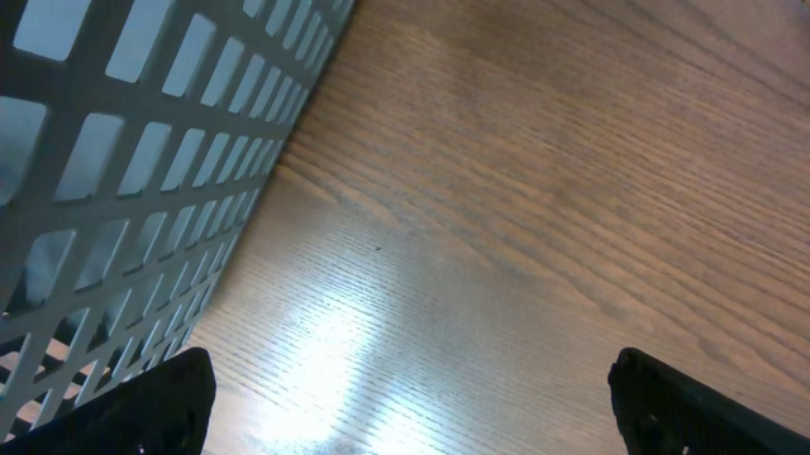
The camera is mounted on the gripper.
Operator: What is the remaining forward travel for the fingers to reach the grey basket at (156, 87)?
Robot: approximately 59 millimeters
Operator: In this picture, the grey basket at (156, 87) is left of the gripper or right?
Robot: left
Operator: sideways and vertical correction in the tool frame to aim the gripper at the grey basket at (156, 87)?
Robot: 76 millimeters to the left / 56 millimeters up
